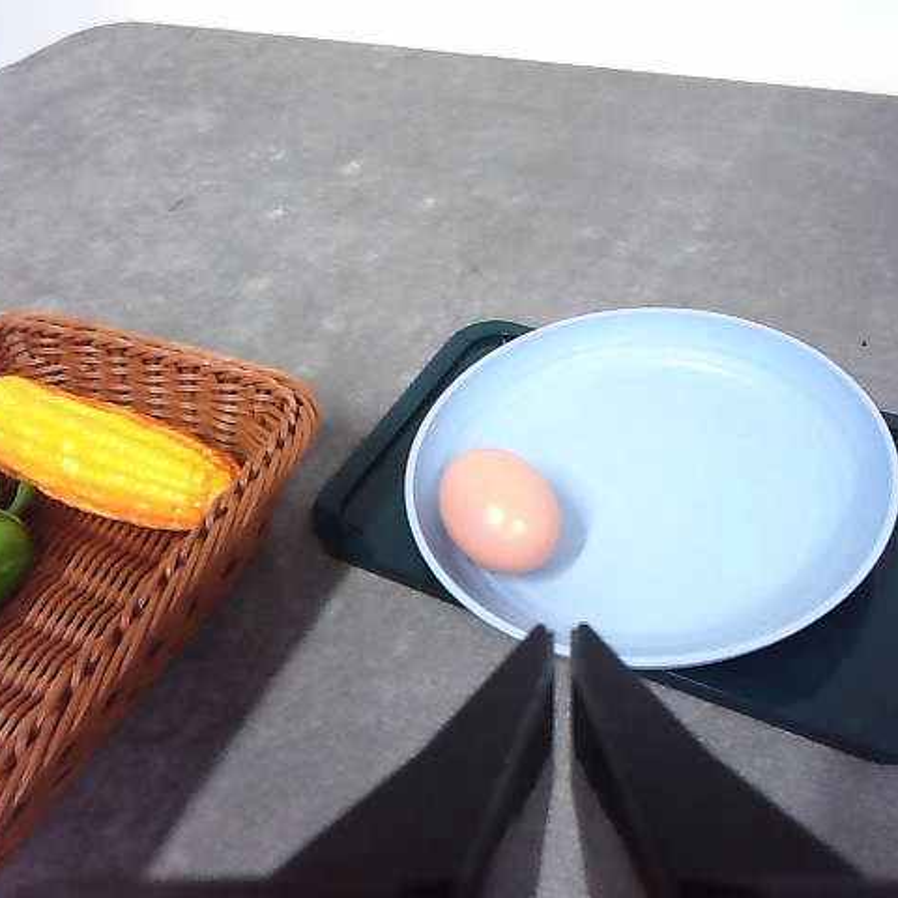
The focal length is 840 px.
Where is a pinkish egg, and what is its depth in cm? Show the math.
Pixel: (498, 506)
Endpoints: (452, 462), (548, 559)
Span in pixels = sqrt((548 - 452)^2 + (559 - 462)^2) = 136 px
Physical span ≈ 5.4 cm
Depth = focal length * physical span / span in pixels = 840 * 5.4 / 136 = 33.4 cm
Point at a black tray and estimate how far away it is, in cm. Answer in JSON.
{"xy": [865, 681], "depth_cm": 30.3}
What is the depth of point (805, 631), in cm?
31.8
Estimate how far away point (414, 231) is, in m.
0.543
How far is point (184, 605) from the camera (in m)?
0.300
